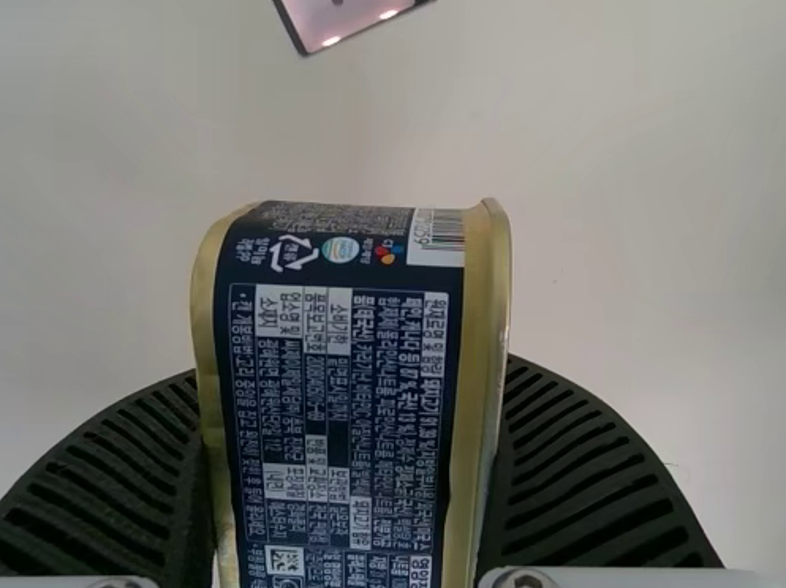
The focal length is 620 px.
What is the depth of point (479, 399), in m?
0.096
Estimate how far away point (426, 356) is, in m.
0.094
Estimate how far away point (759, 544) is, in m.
0.305
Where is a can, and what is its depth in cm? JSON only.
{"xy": [353, 321], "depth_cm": 9.3}
